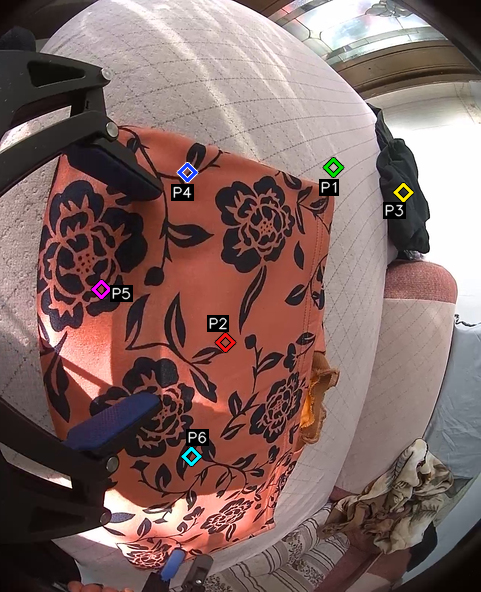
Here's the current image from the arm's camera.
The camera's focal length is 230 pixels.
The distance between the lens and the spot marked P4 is 13 cm.
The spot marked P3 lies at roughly 35 cm from the camera.
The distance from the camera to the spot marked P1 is 27 cm.
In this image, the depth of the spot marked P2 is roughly 16 cm.
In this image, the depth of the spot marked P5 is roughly 11 cm.
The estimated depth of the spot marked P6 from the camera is 14 cm.
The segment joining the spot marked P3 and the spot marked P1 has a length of 25 cm.
